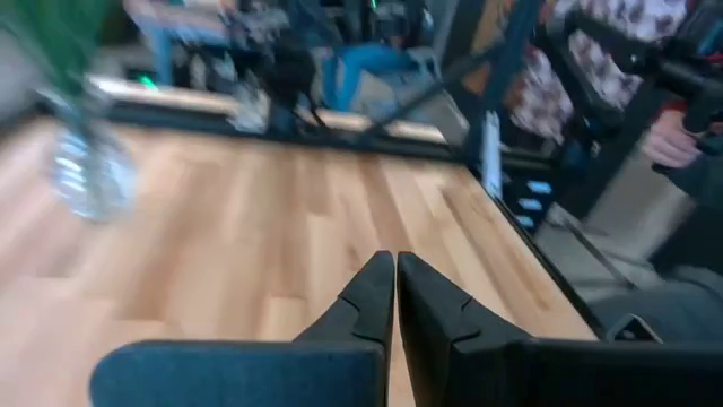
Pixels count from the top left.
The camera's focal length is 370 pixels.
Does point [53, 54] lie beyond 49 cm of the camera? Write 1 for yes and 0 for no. 0
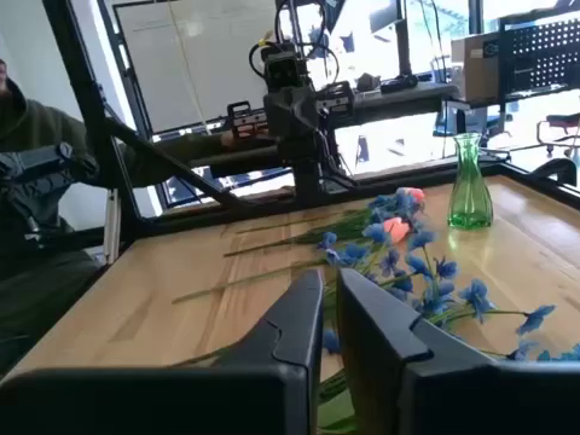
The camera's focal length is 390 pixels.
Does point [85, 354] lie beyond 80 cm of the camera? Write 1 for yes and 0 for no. 0
